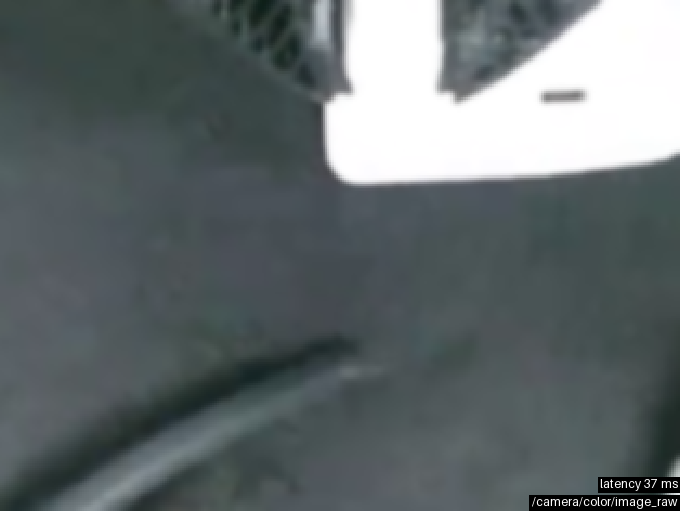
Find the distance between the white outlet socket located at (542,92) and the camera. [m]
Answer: 0.132 m
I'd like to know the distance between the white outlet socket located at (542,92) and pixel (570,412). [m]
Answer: 0.047 m
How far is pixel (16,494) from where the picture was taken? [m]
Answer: 0.137 m
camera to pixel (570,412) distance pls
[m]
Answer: 0.146 m
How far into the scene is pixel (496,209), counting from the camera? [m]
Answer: 0.145 m
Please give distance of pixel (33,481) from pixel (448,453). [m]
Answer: 0.058 m
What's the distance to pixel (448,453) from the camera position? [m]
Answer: 0.144 m
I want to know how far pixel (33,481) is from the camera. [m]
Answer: 0.138 m
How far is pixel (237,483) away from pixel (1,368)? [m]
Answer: 0.037 m
